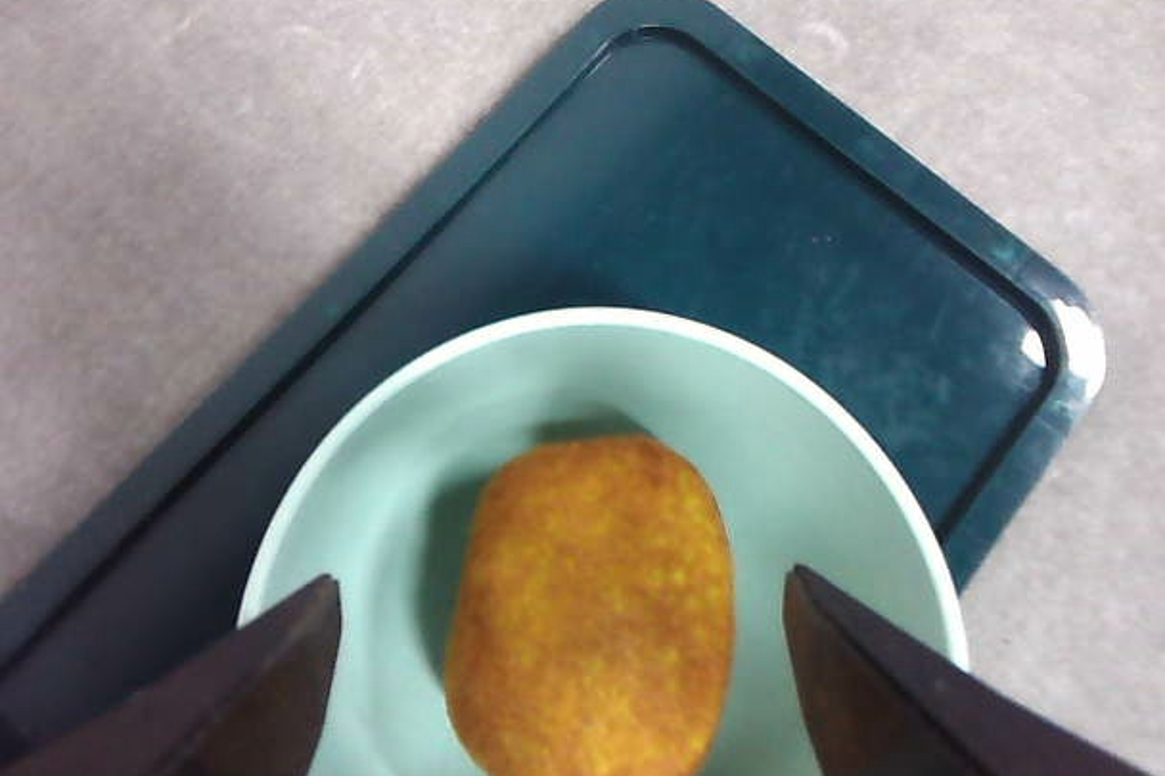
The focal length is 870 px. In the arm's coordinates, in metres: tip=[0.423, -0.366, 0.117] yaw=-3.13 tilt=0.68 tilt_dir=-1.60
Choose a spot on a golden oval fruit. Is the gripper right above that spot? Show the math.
Golden oval fruit: pixel (591, 621)
Going straight down, the gripper lands at: (567, 612)
Offset right in the picture ≈ 0.004 m
Offset up in the picture ≈ -0.002 m
Picture right, in the arm's axes = (cos(yaw), sin(yaw)) = (cos(-3.13), sin(-3.13)) = (-1.000, -0.012)
Picture up, in the arm's axes = (-sin(yaw), cos(yaw)) = (0.012, -1.000)
Move = offset right * picture right + offset up * picture up = 0.004 * (-1.000, -0.012) + (-0.002) * (0.012, -1.000) = (-0.004, 0.002) m
New position = tip + move = (0.423, -0.366) + (-0.004, 0.002) = (0.419, -0.364) m
Length of the move = sqrt((-0.004)^2 + 0.002^2) = 0.004 m
Lined up (within 0.02 m)? 0.004 < 0.02, so yes
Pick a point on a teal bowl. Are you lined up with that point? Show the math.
Teal bowl: pixel (324, 502)
Going straight down, the gripper lands at: (567, 612)
Offset right in the picture ≈ -0.043 m
Offset up in the picture ≈ 0.018 m
Picture right, in the arm's axes = (cos(yaw), sin(yaw)) = (cos(-3.13), sin(-3.13)) = (-1.000, -0.012)
Picture up, in the arm's axes = (-sin(yaw), cos(yaw)) = (0.012, -1.000)
Move = offset right * picture right + offset up * picture up = -0.043 * (-1.000, -0.012) + 0.018 * (0.012, -1.000) = (0.043, -0.017) m
New position = tip + move = (0.423, -0.366) + (0.043, -0.017) = (0.466, -0.383) m
Length of the move = sqrt(0.043^2 + (-0.017)^2) = 0.046 m
Lined up (within 0.02 m)? 0.046 >= 0.02, so no
